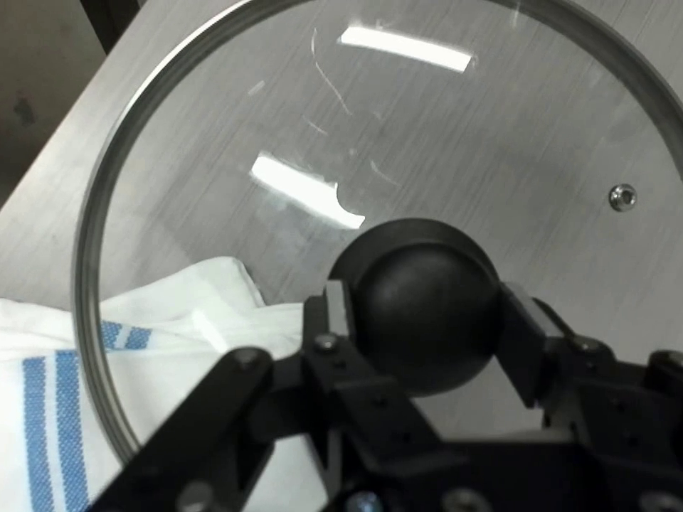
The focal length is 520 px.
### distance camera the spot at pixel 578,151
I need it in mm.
332 millimetres

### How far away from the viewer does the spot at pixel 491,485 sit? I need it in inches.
3.3 inches

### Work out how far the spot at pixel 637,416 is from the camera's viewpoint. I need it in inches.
3.8 inches

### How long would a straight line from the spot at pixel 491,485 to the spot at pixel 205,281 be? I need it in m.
0.201 metres

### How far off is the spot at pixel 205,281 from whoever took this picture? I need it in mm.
261 millimetres

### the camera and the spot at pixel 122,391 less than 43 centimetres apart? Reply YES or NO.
YES

